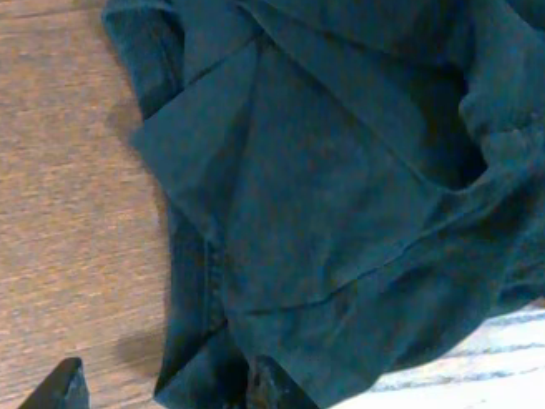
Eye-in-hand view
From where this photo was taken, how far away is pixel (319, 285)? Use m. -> 0.206 m.
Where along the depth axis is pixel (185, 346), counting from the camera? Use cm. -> Approximately 20.1 cm.
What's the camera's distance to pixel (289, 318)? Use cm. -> It's roughly 20.5 cm from the lens.
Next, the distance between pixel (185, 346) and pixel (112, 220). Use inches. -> roughly 2.2 in
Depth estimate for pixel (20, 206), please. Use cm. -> That's 18.9 cm.
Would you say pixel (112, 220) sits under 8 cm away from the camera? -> no
